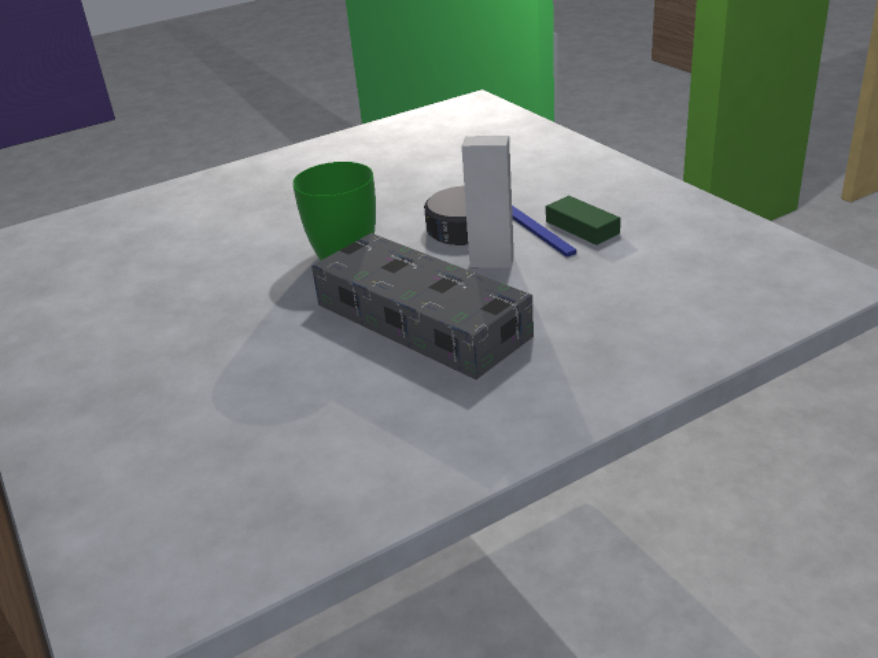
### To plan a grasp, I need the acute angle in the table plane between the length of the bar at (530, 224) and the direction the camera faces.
roughly 25°

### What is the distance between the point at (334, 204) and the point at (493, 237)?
roughly 165 mm

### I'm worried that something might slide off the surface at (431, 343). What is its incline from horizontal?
roughly 90°

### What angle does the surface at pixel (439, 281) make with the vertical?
roughly 90°

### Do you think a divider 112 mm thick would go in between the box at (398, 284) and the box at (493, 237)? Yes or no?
no

